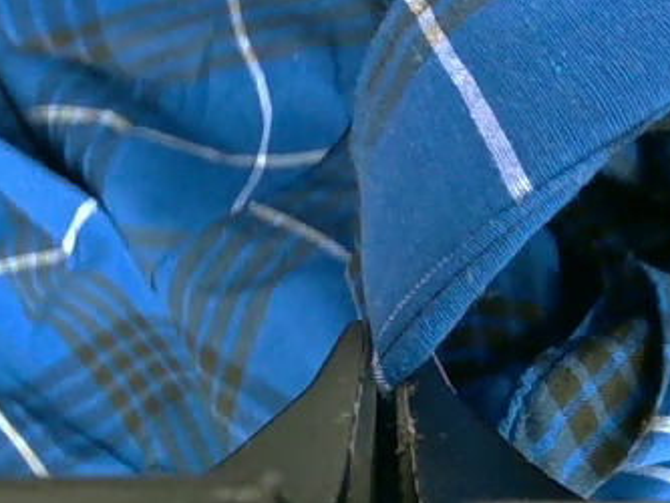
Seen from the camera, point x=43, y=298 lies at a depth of 28.5 cm.
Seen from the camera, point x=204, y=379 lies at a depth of 24.6 cm.
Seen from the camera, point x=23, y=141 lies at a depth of 27.9 cm.
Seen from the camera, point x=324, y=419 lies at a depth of 9.7 cm.
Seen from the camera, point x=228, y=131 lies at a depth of 27.5 cm.
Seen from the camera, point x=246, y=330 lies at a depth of 23.7 cm.
